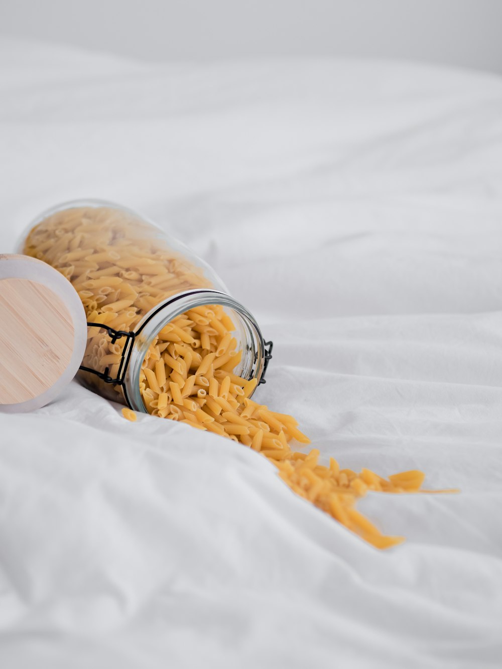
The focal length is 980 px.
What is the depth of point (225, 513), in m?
0.617
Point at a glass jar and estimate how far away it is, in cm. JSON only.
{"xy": [138, 293], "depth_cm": 77.2}
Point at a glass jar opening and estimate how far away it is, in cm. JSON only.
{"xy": [175, 310], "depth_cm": 74.3}
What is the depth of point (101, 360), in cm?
76.7
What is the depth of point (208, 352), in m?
0.803
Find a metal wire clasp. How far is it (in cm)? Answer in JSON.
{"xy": [128, 353], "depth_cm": 74.5}
